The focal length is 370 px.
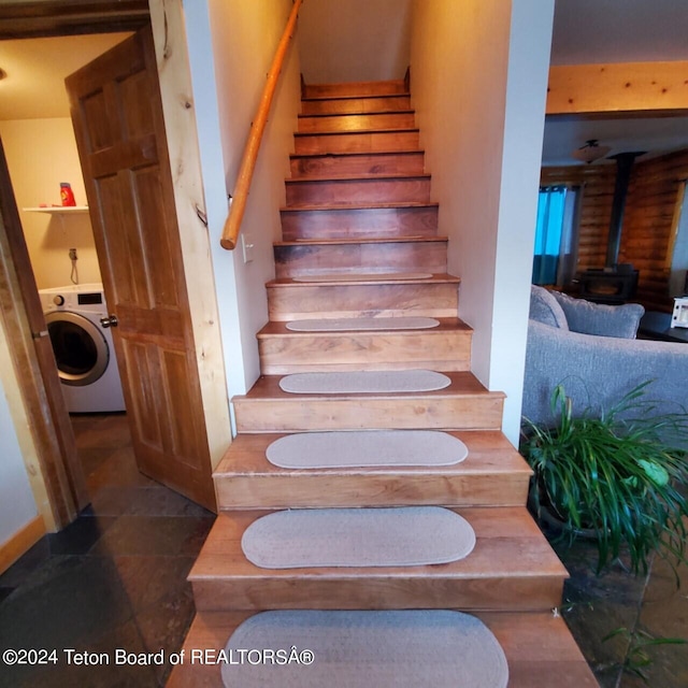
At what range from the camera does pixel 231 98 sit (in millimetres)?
1448

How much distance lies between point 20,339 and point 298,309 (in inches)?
48.3

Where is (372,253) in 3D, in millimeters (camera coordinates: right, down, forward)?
(174, -556, 2250)

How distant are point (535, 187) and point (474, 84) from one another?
2.11 ft

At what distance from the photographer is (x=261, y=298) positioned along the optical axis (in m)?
1.88

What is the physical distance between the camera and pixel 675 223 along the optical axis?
203 inches

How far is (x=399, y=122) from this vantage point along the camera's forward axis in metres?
3.14

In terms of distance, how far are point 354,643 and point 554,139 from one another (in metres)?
5.63

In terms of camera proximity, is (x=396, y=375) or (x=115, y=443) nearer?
(x=396, y=375)

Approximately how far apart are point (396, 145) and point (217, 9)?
1863 mm

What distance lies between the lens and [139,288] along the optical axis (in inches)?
68.2

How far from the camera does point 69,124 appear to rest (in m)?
2.91

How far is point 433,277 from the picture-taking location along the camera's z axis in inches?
80.4

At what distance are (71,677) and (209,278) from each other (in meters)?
1.34

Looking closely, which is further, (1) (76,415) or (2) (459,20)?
(1) (76,415)

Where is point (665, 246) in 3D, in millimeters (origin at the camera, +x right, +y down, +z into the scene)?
(4673, -1412, 5336)

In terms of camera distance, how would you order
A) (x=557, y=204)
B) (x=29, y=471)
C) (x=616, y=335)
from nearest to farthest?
(x=29, y=471)
(x=616, y=335)
(x=557, y=204)

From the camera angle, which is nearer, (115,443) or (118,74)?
(118,74)

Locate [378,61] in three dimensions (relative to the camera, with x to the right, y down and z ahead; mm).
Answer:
(371, -2999, 3906)

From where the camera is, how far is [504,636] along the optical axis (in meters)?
1.03

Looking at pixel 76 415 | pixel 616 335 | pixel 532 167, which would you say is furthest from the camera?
pixel 76 415

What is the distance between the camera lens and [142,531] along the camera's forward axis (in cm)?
171

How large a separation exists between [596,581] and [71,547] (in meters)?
2.19
